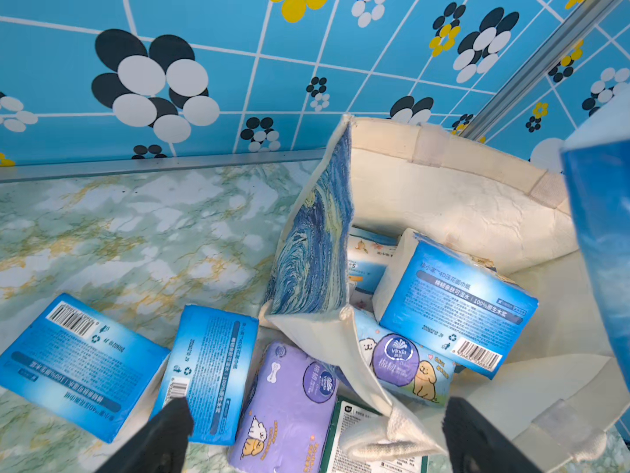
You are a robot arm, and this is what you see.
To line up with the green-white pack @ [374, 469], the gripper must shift right.
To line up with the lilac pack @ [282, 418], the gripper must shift left.
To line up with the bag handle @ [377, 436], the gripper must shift right.
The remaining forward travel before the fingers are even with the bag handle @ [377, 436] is 7.0 centimetres.
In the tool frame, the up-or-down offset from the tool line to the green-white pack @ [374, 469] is 30.0 centimetres down.
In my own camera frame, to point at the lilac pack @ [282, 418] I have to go down.
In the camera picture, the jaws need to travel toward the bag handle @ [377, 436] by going down.
